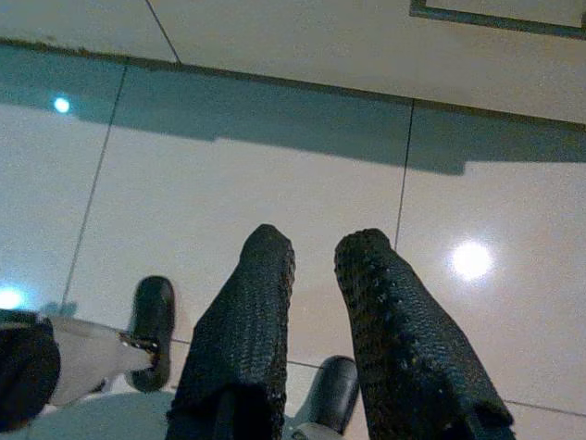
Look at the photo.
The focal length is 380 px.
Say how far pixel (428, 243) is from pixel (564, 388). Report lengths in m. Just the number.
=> 0.310
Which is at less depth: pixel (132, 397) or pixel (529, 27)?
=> pixel (529, 27)
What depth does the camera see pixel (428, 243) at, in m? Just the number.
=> 0.653
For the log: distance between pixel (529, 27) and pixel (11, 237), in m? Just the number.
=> 0.872
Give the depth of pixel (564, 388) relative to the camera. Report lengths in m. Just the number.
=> 0.602
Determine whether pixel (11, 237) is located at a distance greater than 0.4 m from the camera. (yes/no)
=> yes
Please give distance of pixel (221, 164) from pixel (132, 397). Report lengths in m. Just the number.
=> 0.432
